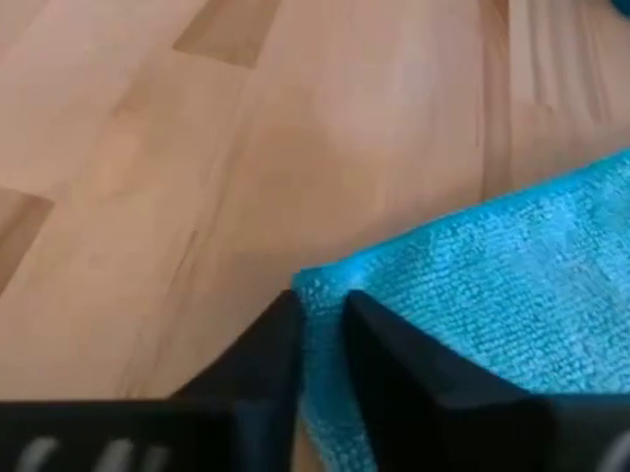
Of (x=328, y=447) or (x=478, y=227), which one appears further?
(x=478, y=227)

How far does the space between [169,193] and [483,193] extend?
0.089 metres

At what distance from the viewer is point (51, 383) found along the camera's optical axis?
85 millimetres

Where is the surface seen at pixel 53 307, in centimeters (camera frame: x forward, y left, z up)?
(9.1, 5.9, -1.6)

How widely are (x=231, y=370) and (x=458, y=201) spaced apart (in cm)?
8.6

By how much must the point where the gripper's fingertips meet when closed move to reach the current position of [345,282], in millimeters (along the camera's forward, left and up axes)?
(-12, -4, 8)

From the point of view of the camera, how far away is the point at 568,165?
138mm

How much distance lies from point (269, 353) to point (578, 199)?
9.6cm

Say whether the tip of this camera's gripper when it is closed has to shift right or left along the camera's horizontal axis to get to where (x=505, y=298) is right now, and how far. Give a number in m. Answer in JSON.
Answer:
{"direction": "right", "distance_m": 0.042}

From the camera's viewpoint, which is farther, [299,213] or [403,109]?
[403,109]

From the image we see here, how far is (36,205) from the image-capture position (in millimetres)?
100

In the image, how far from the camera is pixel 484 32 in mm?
160

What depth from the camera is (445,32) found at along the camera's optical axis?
6.14 inches

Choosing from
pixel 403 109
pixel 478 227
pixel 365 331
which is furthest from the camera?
pixel 403 109

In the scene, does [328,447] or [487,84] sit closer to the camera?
[328,447]

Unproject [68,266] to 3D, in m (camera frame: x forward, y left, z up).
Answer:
(0.095, 0.058, -0.007)

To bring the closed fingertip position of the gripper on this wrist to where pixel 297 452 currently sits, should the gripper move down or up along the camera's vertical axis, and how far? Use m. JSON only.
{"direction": "down", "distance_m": 0.026}

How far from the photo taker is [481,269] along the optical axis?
4.08 inches

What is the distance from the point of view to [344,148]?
0.409ft

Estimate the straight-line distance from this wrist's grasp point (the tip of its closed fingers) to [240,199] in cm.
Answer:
3.6

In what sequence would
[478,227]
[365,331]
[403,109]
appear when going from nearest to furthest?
[365,331] < [478,227] < [403,109]

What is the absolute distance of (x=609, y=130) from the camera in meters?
0.148

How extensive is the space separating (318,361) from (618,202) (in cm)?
9.4

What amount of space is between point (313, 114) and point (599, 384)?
0.099m

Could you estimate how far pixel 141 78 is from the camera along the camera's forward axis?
123 millimetres

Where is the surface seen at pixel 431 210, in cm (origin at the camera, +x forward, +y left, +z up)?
(12.1, -3.2, 0.7)

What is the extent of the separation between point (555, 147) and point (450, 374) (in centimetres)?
10.6
